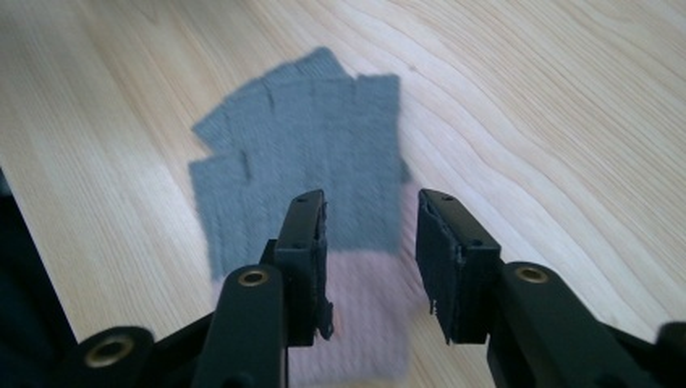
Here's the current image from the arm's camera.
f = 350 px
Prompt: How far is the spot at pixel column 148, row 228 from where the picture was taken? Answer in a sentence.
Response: The depth of the spot at pixel column 148, row 228 is 19.3 cm.

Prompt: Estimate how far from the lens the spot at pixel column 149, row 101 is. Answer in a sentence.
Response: The depth of the spot at pixel column 149, row 101 is 21.5 cm.

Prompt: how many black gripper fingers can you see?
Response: there are two black gripper fingers.

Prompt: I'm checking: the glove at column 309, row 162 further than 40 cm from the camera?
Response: no

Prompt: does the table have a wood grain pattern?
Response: yes, the table has a wood grain pattern.

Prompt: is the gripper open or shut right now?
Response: the gripper is open.

